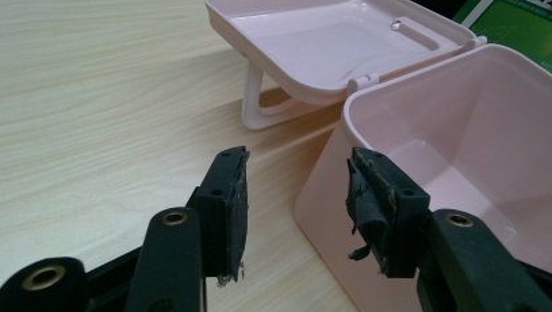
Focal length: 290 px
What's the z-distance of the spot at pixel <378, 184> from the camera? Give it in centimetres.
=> 8.6 centimetres
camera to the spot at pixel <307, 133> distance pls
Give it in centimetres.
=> 32.1 centimetres
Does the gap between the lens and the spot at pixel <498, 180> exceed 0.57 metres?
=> nope
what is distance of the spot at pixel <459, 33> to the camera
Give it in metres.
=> 0.284 metres
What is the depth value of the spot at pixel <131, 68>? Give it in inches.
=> 12.6 inches
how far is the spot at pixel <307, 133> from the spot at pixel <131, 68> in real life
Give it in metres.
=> 0.205 metres
